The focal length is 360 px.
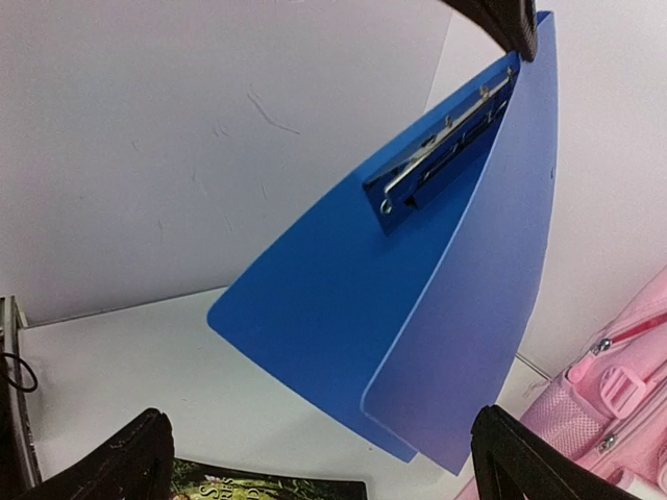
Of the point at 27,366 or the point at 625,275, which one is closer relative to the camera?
the point at 27,366

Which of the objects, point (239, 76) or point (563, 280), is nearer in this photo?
point (239, 76)

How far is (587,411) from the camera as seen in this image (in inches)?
8.56

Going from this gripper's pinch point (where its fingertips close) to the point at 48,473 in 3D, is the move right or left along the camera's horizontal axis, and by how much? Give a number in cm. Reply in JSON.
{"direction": "left", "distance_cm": 26.3}

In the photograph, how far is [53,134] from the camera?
314mm

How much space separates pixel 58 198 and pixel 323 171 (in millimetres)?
429

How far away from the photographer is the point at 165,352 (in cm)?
41.1

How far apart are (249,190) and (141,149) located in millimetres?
186

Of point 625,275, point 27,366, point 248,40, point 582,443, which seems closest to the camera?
point 582,443

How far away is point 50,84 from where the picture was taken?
28.4 centimetres

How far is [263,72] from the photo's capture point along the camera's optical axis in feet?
1.48

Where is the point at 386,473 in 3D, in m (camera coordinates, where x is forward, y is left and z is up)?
(0.337, -0.065, -0.243)

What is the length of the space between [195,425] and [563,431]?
35.6cm

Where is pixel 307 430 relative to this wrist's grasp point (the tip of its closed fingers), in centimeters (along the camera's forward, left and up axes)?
(27.6, 2.3, -15.1)

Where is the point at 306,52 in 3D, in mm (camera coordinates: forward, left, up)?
(477, 28, 294)

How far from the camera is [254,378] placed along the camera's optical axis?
0.42 meters

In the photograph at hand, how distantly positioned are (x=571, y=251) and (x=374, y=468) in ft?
1.61

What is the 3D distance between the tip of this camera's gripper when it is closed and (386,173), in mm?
87

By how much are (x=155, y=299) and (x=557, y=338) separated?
0.71m

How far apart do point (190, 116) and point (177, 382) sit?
1.084 feet

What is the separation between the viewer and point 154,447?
0.08m

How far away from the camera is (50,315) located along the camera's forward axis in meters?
0.40

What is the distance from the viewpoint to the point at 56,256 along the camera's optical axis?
37.9 cm

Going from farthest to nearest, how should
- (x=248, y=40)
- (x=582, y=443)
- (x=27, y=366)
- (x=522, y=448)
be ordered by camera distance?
(x=248, y=40) → (x=27, y=366) → (x=582, y=443) → (x=522, y=448)

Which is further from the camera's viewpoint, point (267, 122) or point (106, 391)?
point (267, 122)

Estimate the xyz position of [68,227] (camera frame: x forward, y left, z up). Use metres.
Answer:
(0.375, 0.328, 0.030)

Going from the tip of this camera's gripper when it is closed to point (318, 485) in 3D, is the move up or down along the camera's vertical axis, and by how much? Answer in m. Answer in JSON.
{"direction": "down", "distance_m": 0.178}
